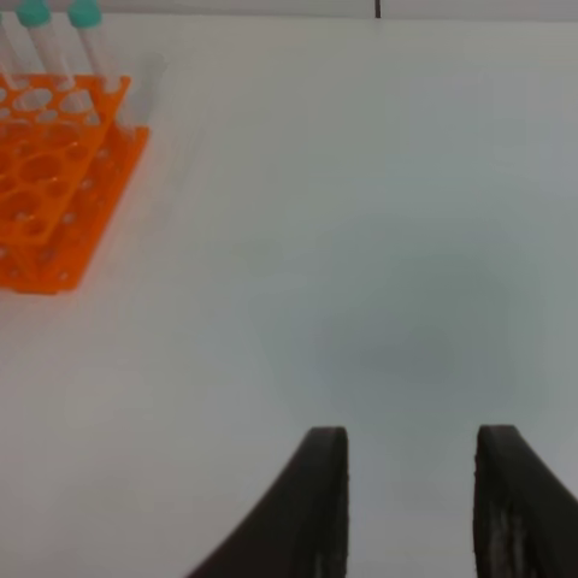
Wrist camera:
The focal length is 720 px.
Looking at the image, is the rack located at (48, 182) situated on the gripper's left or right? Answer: left
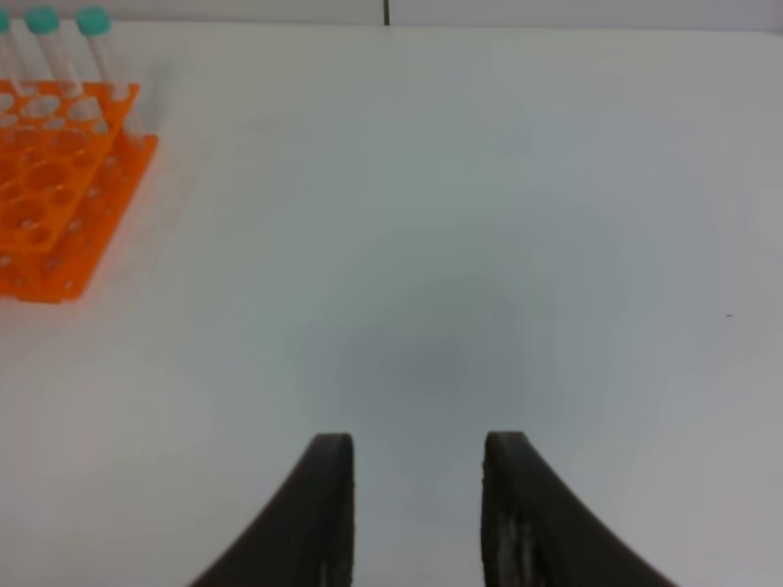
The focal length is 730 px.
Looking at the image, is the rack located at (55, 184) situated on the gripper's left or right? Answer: left
